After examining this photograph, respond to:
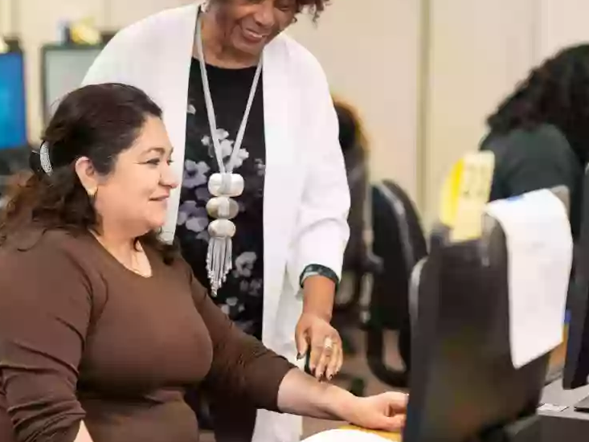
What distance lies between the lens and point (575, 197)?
3.74 metres

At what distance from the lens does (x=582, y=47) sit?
12.6 feet

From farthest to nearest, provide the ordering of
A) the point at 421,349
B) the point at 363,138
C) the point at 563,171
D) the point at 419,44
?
the point at 419,44 → the point at 363,138 → the point at 563,171 → the point at 421,349

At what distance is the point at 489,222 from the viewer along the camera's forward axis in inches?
60.4

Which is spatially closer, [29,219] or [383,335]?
[29,219]

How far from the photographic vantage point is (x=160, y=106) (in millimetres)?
2350

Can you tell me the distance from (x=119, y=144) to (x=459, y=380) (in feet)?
2.55

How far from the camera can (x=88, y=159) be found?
210 cm

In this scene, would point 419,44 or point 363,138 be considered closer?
point 363,138

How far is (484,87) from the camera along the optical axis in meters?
5.93

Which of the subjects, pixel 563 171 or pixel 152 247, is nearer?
pixel 152 247

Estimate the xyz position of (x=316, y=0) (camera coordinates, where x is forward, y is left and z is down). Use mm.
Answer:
(2486, -39, -378)

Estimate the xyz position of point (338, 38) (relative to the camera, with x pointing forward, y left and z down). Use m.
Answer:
(6.14, -0.19, -0.77)

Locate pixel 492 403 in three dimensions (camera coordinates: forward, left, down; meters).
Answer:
(1.60, -0.22, 0.20)

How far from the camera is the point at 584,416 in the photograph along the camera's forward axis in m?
2.01

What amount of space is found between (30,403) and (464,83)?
4253 millimetres

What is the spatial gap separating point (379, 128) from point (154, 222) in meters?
4.08

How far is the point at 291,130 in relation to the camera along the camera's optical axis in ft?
8.44

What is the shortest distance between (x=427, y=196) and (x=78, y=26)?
161 centimetres

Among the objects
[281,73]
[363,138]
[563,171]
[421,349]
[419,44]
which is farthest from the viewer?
[419,44]

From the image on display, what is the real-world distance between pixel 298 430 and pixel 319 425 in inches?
13.6

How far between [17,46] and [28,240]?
3.30 metres

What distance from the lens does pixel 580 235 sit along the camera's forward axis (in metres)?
1.96
